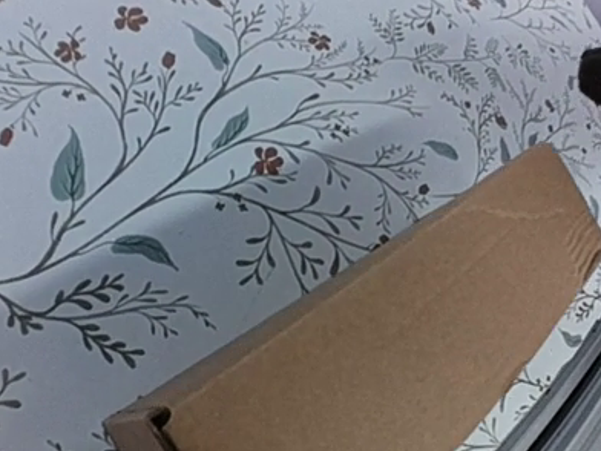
Q1. How far off is the point at (26, 269) from whoever took this picture? Tell me briefly.
A1. 17.3 centimeters, roughly.

Q2. What's the depth of the point at (63, 34) in this frame? Tell me briefly.
A2. Looks like 20.9 centimeters.

Q3. In this picture, how far from the camera is the point at (362, 102)? Tell me briefly.
A3. Estimated at 27.9 centimeters.

Q4. At what distance from the camera does the point at (399, 404) appear? Answer in a sentence.
A4. It's roughly 11.8 centimeters from the lens.

Q5. What's the camera-distance offset of the point at (98, 105) beyond the point at (492, 290)? Tell me briefly.
A5. Looks like 6.2 centimeters.

Q6. How far into the scene is the point at (471, 227), counting from the camera? Tell me briefly.
A6. Close to 15.0 centimeters.

